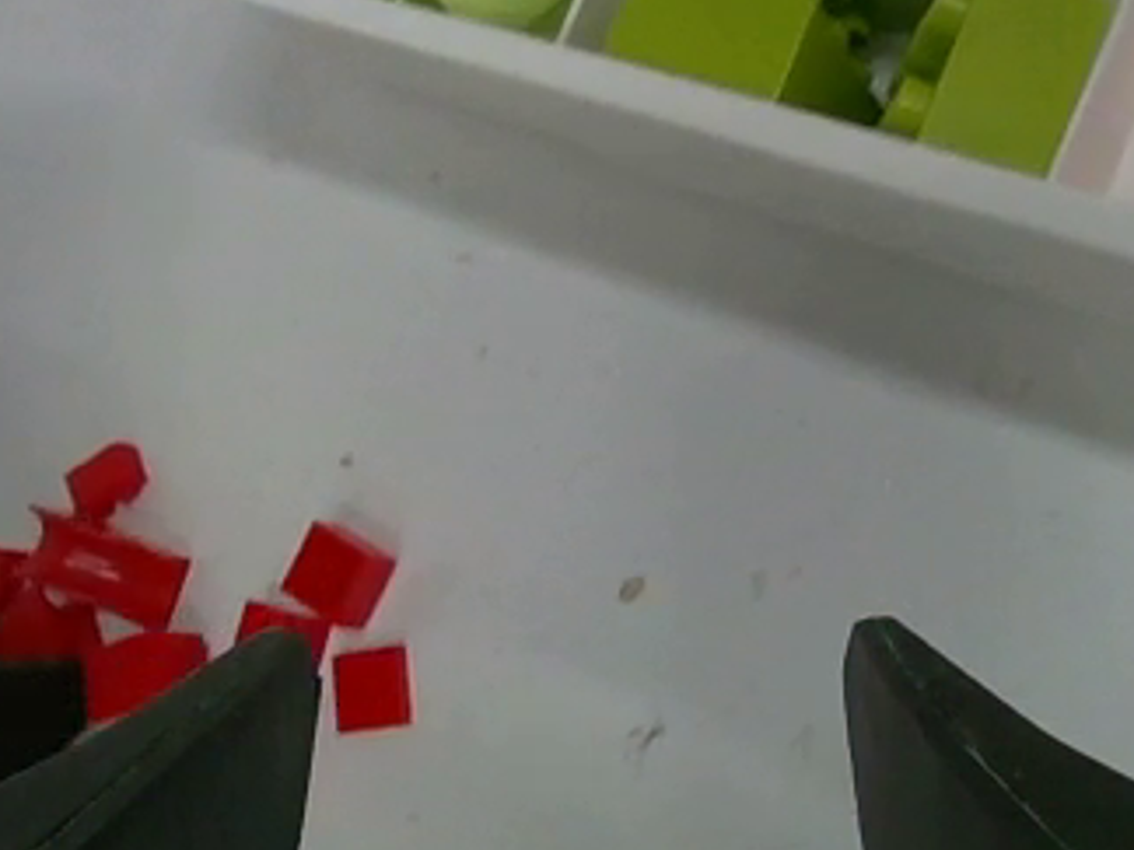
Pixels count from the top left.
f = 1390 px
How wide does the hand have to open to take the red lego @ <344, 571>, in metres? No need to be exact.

0.02 m.

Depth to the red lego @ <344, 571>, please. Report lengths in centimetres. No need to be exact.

27 cm.

